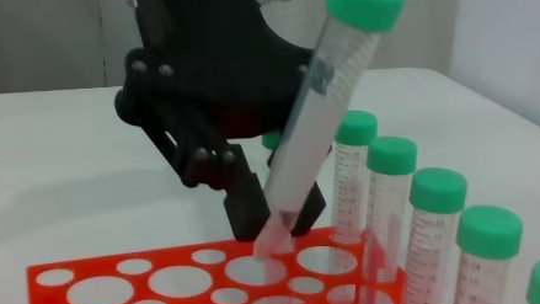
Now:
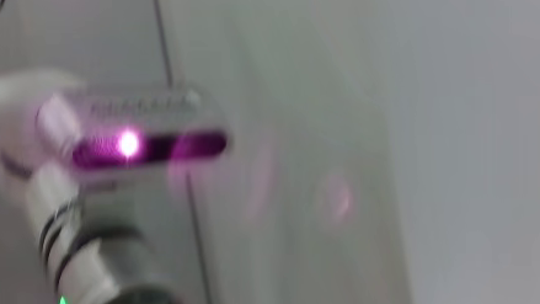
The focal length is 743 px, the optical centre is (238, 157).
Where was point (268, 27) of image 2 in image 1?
out of view
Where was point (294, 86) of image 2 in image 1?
out of view
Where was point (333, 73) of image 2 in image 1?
out of view
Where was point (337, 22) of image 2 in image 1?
out of view
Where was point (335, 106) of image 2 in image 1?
out of view
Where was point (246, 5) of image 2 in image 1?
out of view
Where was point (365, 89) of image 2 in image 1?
out of view
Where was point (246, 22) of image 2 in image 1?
out of view
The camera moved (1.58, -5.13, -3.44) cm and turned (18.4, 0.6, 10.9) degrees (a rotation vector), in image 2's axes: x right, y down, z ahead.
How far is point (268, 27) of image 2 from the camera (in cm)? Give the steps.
Match in image 1: out of view, so can't triangulate
Depth ≈ 105.3 cm
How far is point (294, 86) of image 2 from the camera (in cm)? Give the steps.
Match in image 1: out of view, so can't triangulate
Depth ≈ 102.8 cm
